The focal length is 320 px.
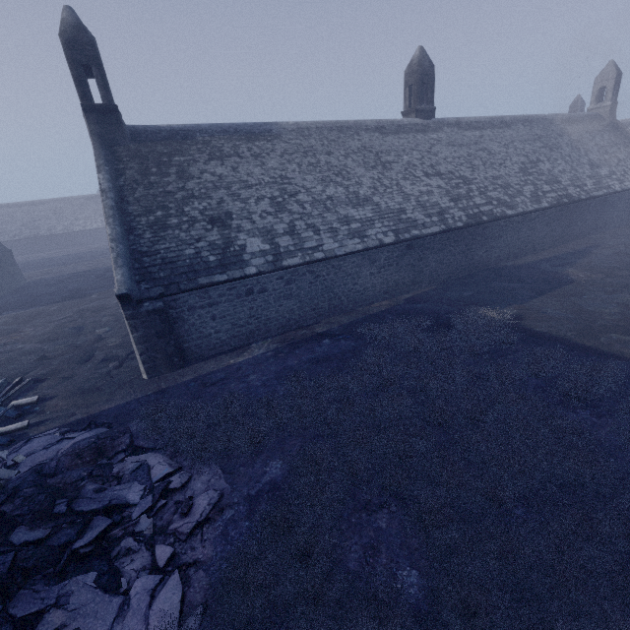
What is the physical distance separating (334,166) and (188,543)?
16.4 metres

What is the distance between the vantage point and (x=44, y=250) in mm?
57531

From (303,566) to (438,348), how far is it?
743 cm

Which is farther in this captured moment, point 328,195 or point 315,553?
point 328,195

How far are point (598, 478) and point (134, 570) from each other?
8.36m

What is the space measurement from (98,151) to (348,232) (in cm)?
1099

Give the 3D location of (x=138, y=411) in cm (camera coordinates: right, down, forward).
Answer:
(-506, 278, 902)

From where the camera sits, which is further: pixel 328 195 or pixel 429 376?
pixel 328 195

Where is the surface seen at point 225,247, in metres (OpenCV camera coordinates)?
(-3.52, -2.66, 12.44)

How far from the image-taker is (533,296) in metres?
14.3

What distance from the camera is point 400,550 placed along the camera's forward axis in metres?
5.23

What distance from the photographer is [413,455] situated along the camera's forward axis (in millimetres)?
6695

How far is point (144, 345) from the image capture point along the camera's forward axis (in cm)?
1091

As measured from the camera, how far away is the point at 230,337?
41.6 ft

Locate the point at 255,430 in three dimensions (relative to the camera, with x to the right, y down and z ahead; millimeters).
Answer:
(-1459, 2834, 7719)

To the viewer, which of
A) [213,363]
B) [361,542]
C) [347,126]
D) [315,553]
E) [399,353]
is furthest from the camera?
[347,126]

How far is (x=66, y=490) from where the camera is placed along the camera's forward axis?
21.6ft

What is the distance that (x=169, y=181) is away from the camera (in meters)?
13.3

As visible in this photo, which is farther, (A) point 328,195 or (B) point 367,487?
(A) point 328,195

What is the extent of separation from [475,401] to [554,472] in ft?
7.02

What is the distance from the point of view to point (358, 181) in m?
16.4

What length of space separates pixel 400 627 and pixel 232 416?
5617 millimetres

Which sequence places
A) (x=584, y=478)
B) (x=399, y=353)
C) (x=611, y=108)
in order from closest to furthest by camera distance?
1. (x=584, y=478)
2. (x=399, y=353)
3. (x=611, y=108)
